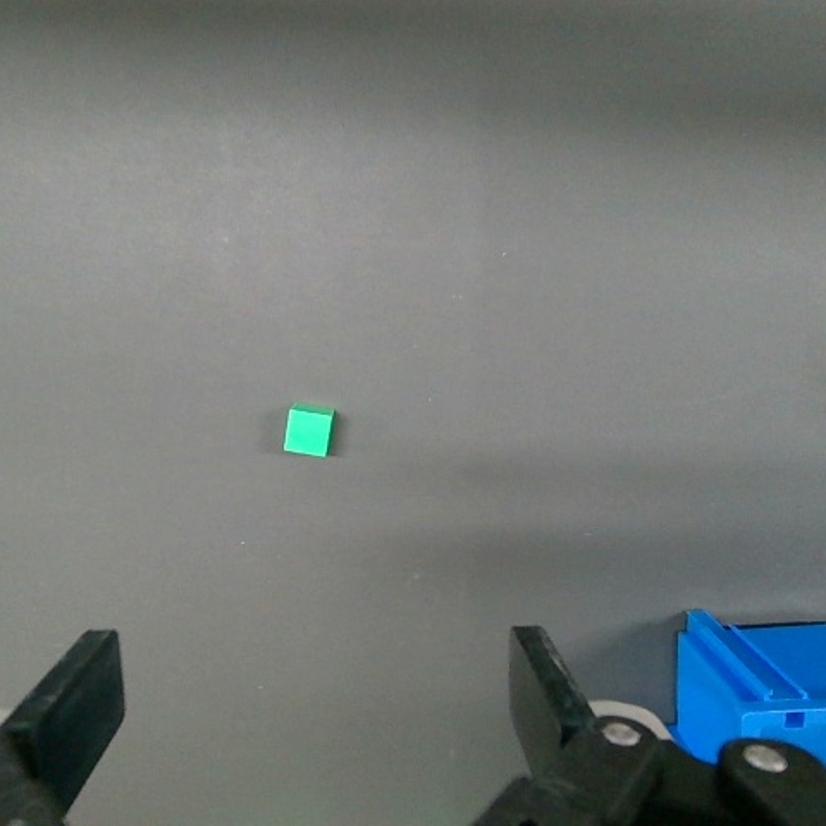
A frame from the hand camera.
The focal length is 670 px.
**Question:** How far away from the viewer does the green cube @ [310, 422] sit? Measure in centimeters. Digits only.
**Answer:** 54.9

**Question:** Does the end effector need a leftward or rightward shift to align with the green cube @ [310, 422]?
**Answer:** left

**Question:** Which direction, up or down in its own view, must the hand go to point right at the green cube @ [310, 422]?
**Answer:** up

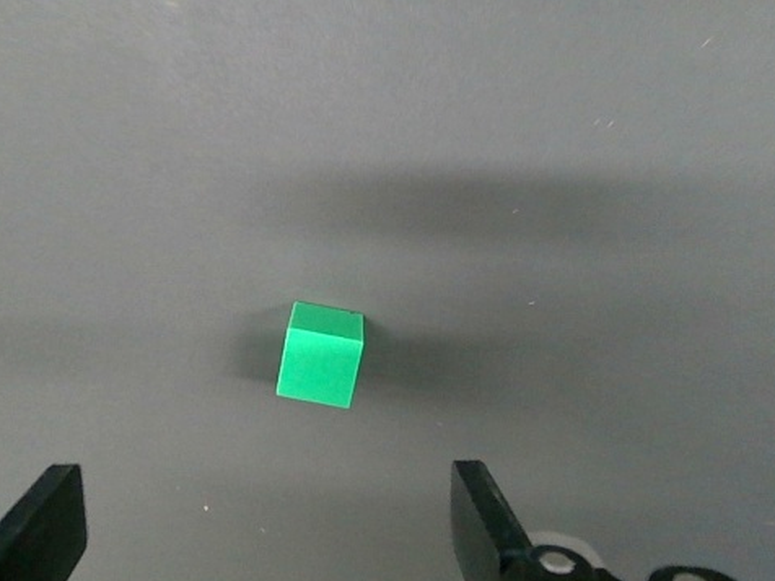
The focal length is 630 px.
**Question:** How far away from the viewer does the green cube @ [324, 336] sit? Measure in centimeters. Digits only.
**Answer:** 27.9

**Question:** Does the end effector need a leftward or rightward shift to align with the green cube @ [324, 336]?
**Answer:** right

**Question:** Which direction, up or down in its own view, must the hand go to point right at the green cube @ [324, 336]?
**Answer:** up

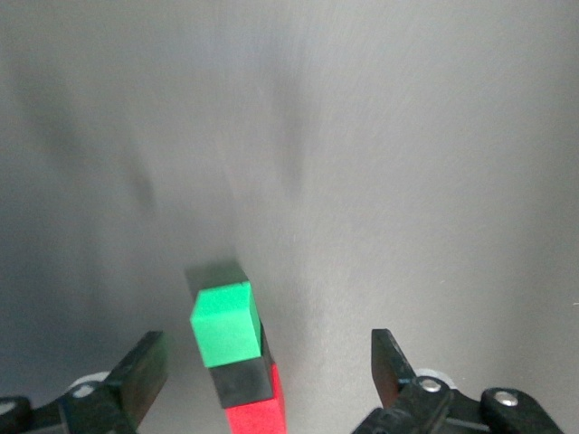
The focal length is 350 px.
**Question:** How far away from the viewer does the green cube @ [226, 323] sit? Measure in centimeters. Digits only.
**Answer:** 20.5

**Question:** Does the end effector need a leftward or rightward shift to align with the green cube @ [226, 323]?
**Answer:** left

